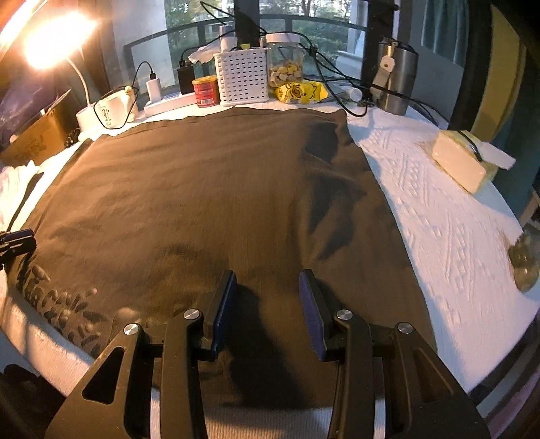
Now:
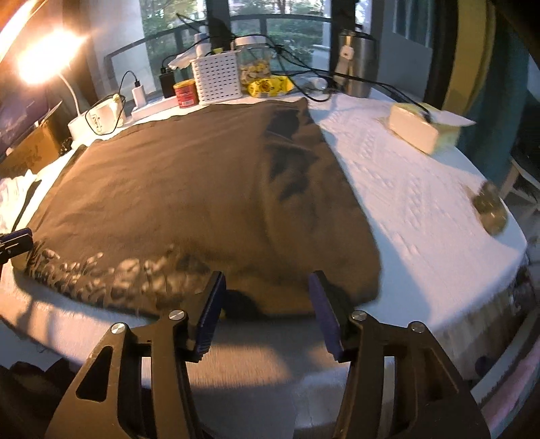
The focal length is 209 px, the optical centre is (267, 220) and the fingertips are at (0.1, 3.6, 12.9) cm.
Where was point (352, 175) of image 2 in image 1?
[401, 219]
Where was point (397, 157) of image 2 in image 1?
[443, 197]
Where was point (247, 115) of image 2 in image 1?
[277, 125]
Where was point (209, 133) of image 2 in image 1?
[232, 142]
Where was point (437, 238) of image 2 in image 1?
[477, 302]
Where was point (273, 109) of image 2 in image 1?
[308, 121]
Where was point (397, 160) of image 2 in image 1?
[443, 200]
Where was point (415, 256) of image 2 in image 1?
[457, 326]
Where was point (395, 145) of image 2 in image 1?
[440, 180]
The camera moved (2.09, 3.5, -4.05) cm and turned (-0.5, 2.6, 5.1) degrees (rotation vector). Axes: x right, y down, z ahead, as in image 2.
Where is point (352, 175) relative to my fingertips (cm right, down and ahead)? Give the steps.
In image 1: (401, 219)
Lens distortion: too large to triangulate
Depth ≈ 20.3 cm
Right of the camera ≈ 9.0 cm
Down from the camera ≈ -4.8 cm
Offset = (right, down, depth) - fingertips = (9.0, -4.8, 20.3) - (0.1, 3.6, 12.9) = (8.9, -8.4, 7.4) cm
Would the fingertips close on that exact spot? no
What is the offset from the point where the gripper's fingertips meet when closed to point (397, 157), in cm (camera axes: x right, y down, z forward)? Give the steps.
In image 1: (443, 197)
Lens distortion: too large to triangulate
Depth ≈ 22.3 cm
Right of the camera ≈ 16.9 cm
Down from the camera ≈ -8.1 cm
Offset = (right, down, depth) - fingertips = (16.9, -8.1, 22.3) - (0.1, 3.6, 12.9) = (16.8, -11.7, 9.4) cm
Would the fingertips close on that exact spot? no
